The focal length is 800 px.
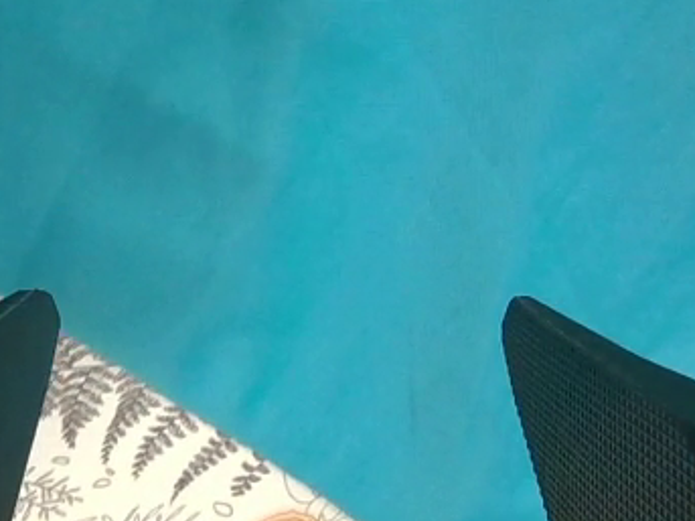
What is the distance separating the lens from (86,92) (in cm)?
18.0

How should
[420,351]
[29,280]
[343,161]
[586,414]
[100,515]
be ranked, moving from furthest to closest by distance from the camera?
[420,351] > [100,515] > [343,161] > [29,280] > [586,414]

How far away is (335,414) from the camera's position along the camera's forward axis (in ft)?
0.858

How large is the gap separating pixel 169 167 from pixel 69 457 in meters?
0.093

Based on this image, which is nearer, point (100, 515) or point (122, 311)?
point (122, 311)

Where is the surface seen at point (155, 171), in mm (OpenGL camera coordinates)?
(-48, 22, -195)

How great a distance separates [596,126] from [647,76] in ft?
0.074

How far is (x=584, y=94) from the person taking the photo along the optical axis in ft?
0.813

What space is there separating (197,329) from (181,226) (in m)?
0.032

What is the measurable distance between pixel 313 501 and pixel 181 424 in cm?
6.8

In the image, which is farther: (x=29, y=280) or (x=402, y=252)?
(x=402, y=252)

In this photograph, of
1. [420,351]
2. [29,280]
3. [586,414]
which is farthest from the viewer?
[420,351]

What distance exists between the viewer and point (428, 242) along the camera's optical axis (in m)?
0.246

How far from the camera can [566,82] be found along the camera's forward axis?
242 millimetres

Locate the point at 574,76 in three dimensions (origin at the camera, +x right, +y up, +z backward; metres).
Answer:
(0.068, 0.056, -0.243)

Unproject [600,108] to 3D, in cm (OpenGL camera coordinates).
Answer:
(7.9, 4.8, -25.4)

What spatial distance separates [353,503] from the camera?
285 millimetres

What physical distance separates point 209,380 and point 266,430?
0.032 m

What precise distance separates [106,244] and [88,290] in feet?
0.046

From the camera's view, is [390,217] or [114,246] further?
[390,217]

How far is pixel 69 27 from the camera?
0.172 meters

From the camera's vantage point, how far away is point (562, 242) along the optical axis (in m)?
0.274

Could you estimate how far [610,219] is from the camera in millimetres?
282
